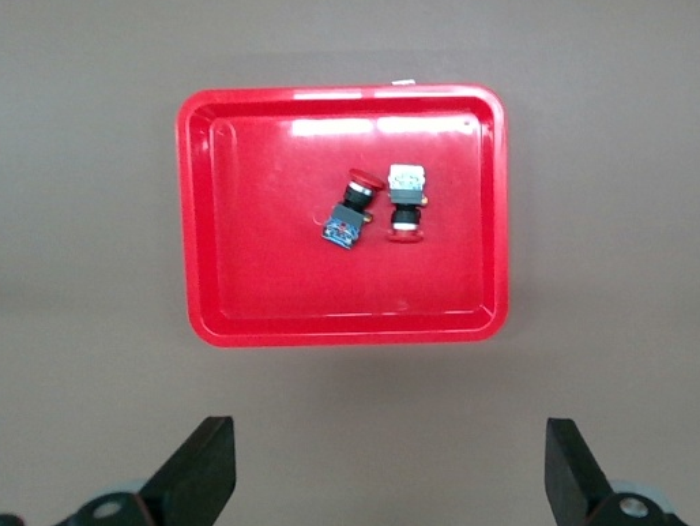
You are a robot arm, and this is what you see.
> Please work out how wide the red tray is.
The physical width of the red tray comes out to 329 millimetres.
